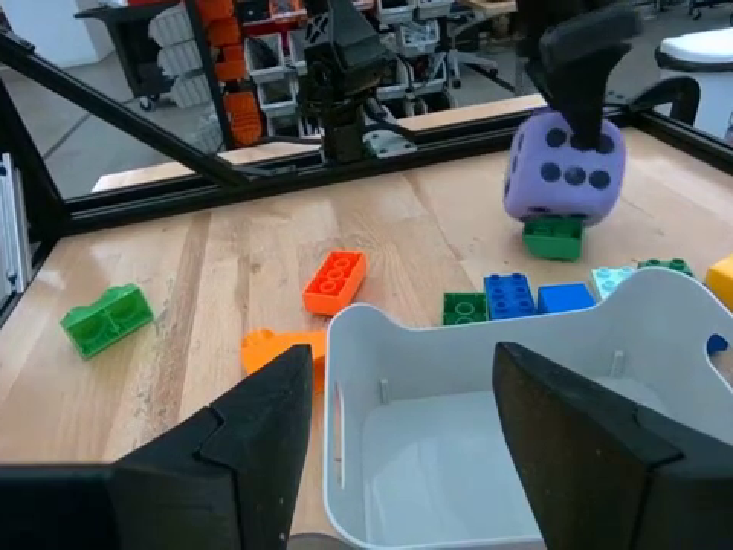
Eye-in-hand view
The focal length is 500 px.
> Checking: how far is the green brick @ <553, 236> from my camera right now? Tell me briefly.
Close to 41.5cm.
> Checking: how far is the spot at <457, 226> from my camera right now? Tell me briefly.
Close to 48.4cm.
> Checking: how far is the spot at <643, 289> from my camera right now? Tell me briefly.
Close to 27.4cm.
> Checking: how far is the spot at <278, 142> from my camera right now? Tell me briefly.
Close to 70.8cm.
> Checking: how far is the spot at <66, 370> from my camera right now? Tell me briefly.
Close to 38.0cm.
